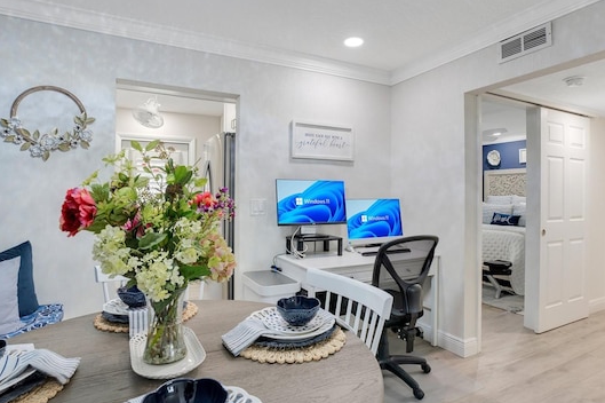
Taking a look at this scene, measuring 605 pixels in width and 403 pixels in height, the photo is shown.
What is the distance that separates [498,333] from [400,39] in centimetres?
273

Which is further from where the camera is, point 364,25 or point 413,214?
point 413,214

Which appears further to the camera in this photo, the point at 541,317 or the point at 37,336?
the point at 541,317

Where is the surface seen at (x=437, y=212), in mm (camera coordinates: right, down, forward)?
(1138, 90, 3040)

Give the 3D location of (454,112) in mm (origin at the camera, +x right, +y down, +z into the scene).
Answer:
(1222, -712, 2872)

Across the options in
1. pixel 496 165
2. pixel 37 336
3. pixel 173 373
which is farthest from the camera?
pixel 496 165

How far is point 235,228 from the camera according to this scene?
2917 millimetres

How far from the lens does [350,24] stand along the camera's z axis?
2.47m

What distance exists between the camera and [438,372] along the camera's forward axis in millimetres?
2564

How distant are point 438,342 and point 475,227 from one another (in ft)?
3.32

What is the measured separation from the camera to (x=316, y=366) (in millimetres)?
1017

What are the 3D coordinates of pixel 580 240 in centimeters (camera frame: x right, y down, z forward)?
(286, 40, 368)

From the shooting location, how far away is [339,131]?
3.24 m

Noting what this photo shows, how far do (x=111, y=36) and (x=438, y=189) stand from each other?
269cm

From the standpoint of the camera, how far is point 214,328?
1.33m

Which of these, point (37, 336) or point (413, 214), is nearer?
point (37, 336)

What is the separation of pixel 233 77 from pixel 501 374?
2.91 metres

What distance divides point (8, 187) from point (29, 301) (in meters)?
0.70

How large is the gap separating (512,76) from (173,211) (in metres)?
2.44

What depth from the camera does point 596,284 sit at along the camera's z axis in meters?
3.92

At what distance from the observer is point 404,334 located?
2367 millimetres

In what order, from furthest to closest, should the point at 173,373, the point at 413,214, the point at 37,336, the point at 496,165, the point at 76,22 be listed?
the point at 496,165, the point at 413,214, the point at 76,22, the point at 37,336, the point at 173,373

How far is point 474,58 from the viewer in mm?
2686
